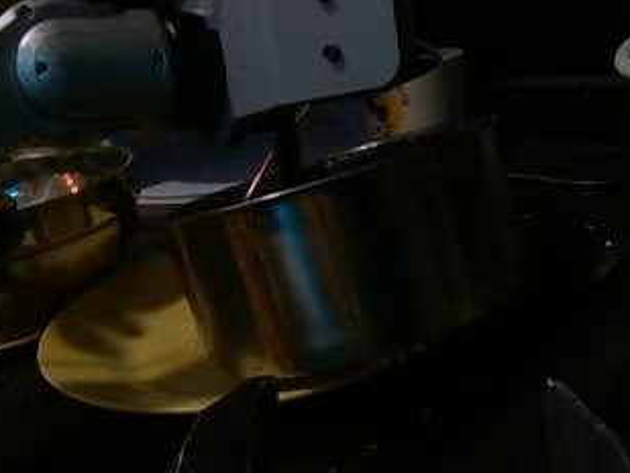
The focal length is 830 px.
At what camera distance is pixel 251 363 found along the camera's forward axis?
30.8cm

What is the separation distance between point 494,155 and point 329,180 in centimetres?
7.6

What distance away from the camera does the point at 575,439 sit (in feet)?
0.321

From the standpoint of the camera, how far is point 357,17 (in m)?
0.269

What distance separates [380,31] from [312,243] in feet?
0.239

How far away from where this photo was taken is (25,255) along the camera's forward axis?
431 mm

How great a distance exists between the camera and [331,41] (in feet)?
0.900

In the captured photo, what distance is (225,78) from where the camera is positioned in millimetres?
321

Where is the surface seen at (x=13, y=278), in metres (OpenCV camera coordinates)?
(-0.157, 0.022, 0.433)

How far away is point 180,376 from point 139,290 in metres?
0.105

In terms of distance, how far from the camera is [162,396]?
0.345 m

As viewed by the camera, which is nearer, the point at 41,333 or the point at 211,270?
the point at 211,270

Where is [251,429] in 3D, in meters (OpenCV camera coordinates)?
(-0.007, 0.021, 0.090)

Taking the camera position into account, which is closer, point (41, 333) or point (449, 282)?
point (449, 282)

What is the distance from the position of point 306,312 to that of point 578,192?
1.003ft

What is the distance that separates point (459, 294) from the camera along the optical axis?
0.999ft

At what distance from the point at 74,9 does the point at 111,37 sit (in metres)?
0.018

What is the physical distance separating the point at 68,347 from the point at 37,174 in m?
0.164

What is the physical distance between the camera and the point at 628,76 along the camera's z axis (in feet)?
1.561

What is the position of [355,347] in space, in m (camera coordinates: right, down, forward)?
(0.014, 0.040, 0.295)

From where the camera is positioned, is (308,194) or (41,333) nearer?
(308,194)
